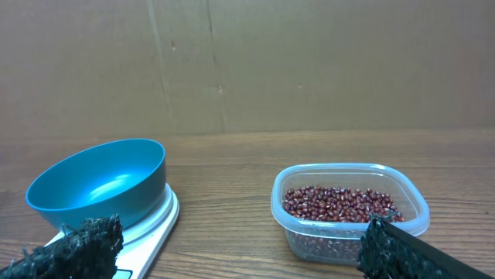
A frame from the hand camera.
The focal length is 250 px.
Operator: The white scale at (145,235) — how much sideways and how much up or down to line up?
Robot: 12.9 cm to the left; 17.3 cm down
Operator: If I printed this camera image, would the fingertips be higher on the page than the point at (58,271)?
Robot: Yes
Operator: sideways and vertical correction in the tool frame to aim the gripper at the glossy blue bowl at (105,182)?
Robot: 22.3 cm to the left; 15.6 cm down
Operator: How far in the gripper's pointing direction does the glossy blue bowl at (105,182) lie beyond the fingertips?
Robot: About 25.7 cm
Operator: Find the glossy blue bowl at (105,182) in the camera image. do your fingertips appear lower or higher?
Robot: Lower
